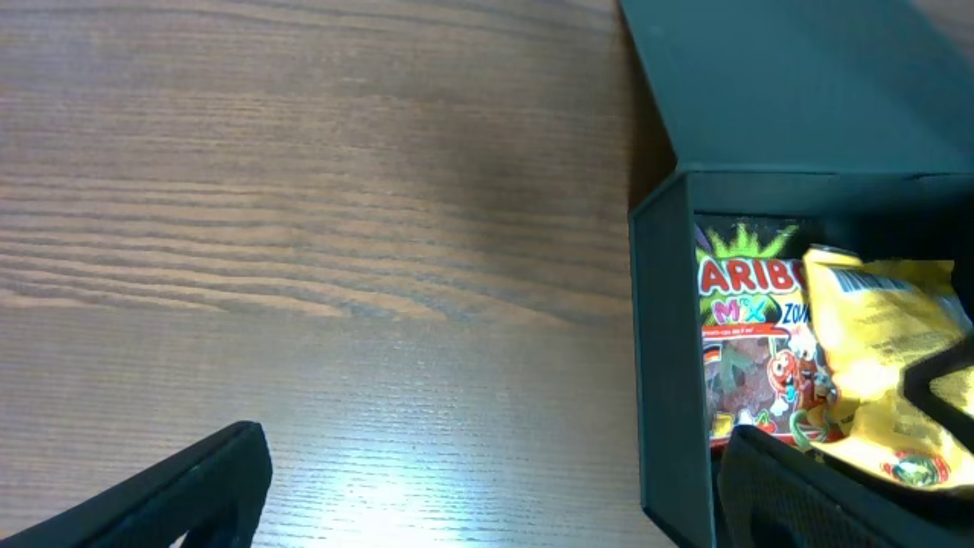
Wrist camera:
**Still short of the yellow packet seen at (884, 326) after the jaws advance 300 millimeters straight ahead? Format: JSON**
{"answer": false}

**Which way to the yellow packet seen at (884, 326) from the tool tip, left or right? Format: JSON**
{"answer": "right"}

